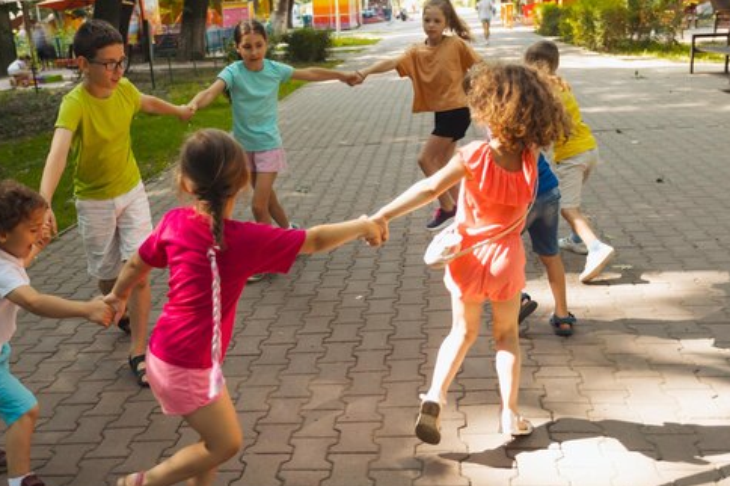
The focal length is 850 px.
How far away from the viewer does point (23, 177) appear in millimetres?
10171

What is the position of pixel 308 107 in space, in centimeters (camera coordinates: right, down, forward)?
(-114, -271, 1710)

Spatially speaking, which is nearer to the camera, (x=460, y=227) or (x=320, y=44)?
(x=460, y=227)

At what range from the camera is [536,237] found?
4734 mm

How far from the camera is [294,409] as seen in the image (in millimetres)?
4172

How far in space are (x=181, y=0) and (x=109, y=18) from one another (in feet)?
65.5

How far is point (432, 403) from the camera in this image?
3624 millimetres

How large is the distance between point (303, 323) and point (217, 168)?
272 cm

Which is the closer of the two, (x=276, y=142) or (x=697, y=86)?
(x=276, y=142)

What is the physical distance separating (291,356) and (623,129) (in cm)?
825

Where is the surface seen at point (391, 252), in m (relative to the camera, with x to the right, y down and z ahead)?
(0.21, 0.08, 6.81)

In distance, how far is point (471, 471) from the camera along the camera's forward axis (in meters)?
3.52

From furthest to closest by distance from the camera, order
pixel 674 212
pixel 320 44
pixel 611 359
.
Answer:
pixel 320 44 > pixel 674 212 > pixel 611 359

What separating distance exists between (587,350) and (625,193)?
12.5 feet

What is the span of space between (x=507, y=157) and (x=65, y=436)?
8.01 ft

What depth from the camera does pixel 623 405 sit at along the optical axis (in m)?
4.03

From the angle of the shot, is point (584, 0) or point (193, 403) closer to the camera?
point (193, 403)

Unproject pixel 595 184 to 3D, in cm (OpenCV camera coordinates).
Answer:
(229, -58, 859)

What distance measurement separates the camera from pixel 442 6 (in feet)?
21.2

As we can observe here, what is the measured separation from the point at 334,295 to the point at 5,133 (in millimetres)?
10806

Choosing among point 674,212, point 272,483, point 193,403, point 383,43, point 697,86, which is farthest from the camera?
point 383,43

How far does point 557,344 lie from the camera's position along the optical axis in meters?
4.78

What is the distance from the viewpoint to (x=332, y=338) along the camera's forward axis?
5.06 meters
